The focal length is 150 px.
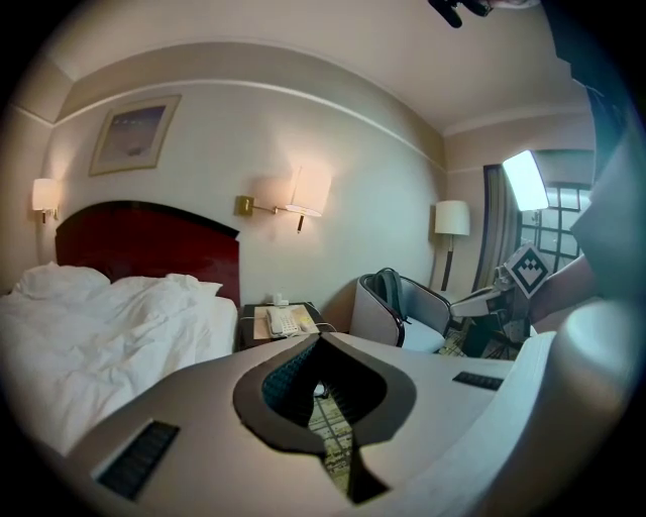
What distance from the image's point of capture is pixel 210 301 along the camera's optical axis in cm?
73.5

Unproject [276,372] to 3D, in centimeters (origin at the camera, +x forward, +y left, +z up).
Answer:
(6.4, 2.1, -5.9)

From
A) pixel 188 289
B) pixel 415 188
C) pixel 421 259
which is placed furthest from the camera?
pixel 421 259

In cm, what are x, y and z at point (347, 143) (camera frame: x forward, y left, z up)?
(112.7, -24.6, 95.2)

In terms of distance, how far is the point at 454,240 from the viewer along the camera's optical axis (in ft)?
5.111

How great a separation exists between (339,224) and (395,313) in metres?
0.768

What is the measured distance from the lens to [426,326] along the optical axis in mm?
1099

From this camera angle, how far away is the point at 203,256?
2.820 feet

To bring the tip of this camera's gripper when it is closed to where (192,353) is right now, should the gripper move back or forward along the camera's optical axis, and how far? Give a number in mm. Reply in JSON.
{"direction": "forward", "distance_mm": 247}

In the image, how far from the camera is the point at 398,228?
4.873 feet

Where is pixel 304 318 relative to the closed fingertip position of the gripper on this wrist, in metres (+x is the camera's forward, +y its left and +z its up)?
(0.836, 0.102, -0.356)

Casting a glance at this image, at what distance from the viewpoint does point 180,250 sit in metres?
0.792

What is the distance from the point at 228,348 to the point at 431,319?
1493mm

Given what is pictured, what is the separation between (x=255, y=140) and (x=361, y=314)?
4.879 feet

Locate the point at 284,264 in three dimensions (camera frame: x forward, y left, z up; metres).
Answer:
(1.097, 0.252, -0.063)

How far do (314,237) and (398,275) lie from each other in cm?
79.5

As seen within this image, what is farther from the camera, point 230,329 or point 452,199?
point 452,199

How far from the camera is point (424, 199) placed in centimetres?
160.7

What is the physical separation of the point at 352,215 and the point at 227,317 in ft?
3.786

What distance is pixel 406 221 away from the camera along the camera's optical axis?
4.995 ft

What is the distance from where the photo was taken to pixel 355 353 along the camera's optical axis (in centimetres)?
7.6

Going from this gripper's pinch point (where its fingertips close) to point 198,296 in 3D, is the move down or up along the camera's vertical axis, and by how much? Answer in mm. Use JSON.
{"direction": "down", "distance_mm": 149}

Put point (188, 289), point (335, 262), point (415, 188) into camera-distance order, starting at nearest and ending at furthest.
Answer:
point (188, 289) → point (335, 262) → point (415, 188)

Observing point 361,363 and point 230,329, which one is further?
point 230,329

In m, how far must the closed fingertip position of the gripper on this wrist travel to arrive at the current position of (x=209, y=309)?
0.825

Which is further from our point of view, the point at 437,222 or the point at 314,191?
the point at 437,222

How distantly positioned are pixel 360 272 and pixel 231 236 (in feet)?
3.587
